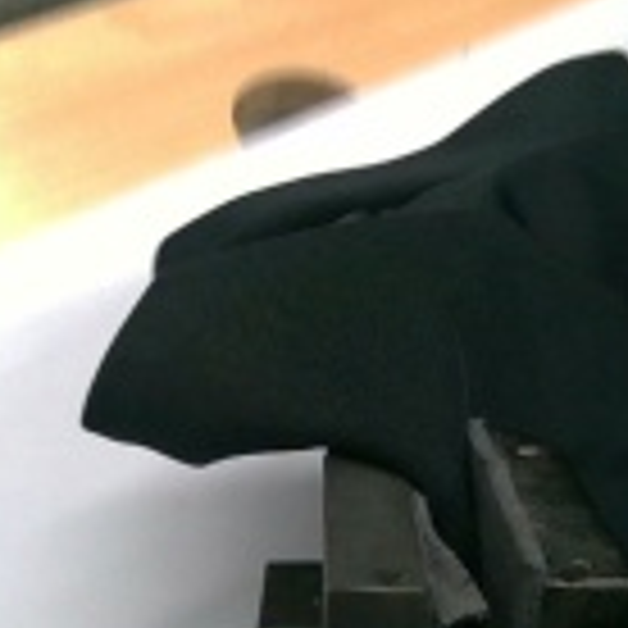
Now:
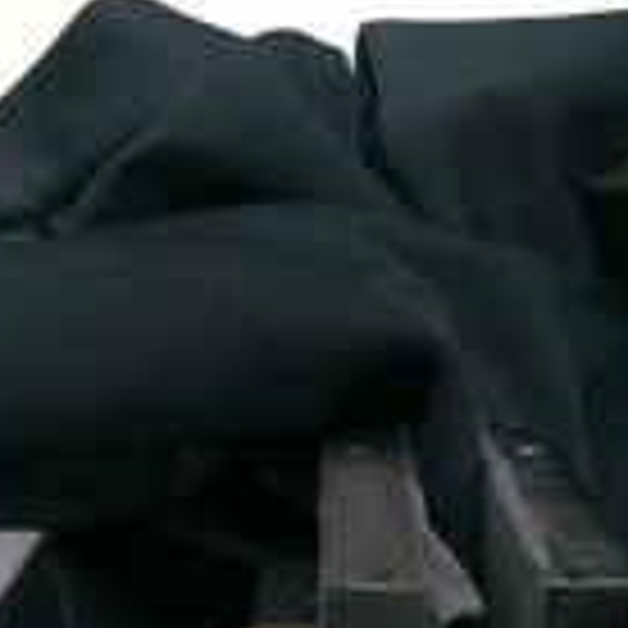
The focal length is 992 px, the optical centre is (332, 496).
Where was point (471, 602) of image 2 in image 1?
on the gripper
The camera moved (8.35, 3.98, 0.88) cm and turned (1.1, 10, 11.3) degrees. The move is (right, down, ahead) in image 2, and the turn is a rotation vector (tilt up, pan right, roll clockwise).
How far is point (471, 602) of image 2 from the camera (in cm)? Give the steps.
Same point in image 1: it moves with the camera, so can't triangulate
Depth: about 9.3 cm
